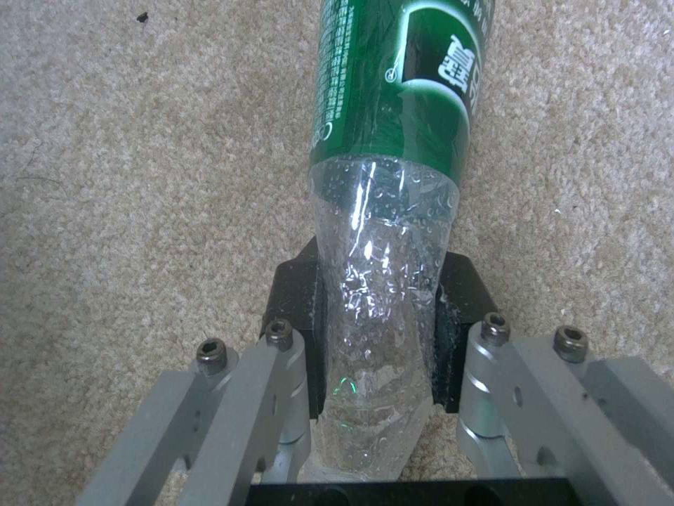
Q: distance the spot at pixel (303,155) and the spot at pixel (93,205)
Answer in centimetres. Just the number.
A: 10
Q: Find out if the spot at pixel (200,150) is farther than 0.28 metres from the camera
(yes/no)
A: no
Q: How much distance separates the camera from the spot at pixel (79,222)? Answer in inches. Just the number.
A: 6
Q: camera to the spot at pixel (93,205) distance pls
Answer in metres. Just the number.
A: 0.16
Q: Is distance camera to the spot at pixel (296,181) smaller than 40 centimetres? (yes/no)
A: yes
